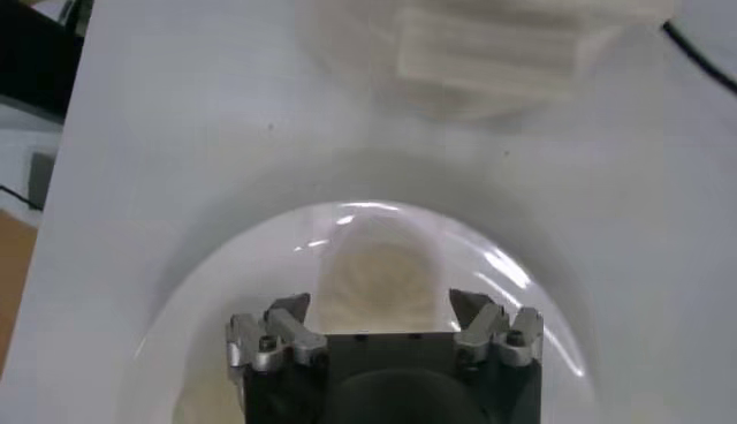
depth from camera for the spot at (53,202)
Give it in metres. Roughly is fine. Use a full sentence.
The range from the camera to the spot at (53,202) is 0.29 m.
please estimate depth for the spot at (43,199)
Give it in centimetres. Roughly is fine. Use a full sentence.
The estimated depth of the spot at (43,199) from the camera is 82 cm.
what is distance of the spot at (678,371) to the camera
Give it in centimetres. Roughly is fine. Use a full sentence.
The distance between the lens and the spot at (678,371) is 28 cm.
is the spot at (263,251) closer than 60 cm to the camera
Yes.
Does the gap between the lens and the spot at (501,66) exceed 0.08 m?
Yes.
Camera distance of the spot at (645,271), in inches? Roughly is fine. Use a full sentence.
Relative to the camera, the spot at (645,271) sits at a depth of 11 in.
